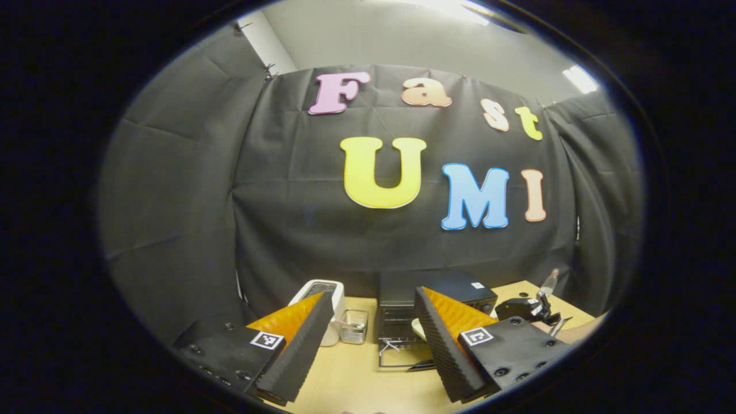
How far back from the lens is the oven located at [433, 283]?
51.4 centimetres.

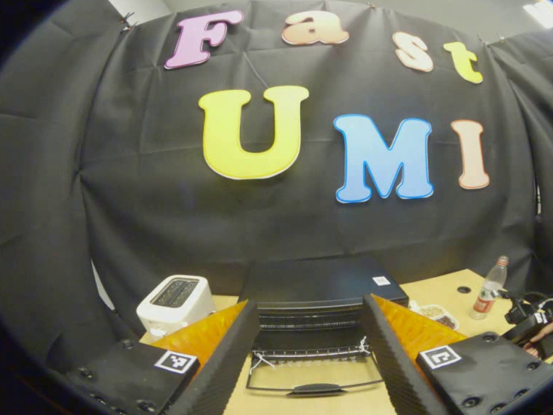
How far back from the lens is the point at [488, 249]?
69.2 centimetres.

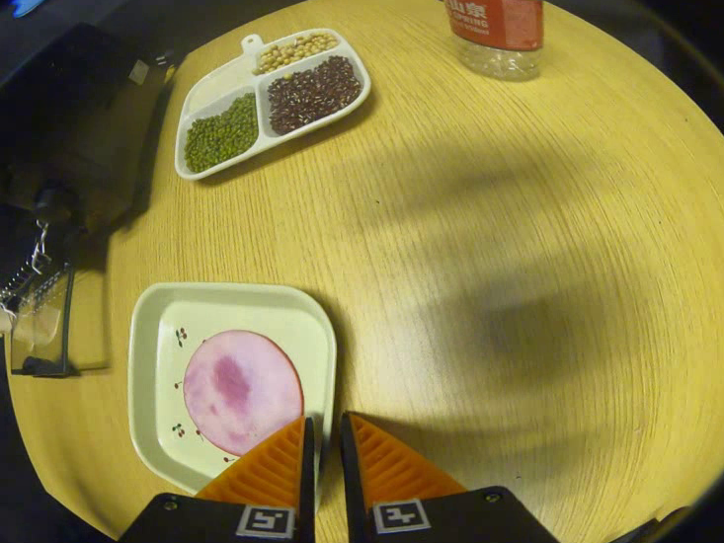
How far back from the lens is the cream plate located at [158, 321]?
17.9 centimetres.

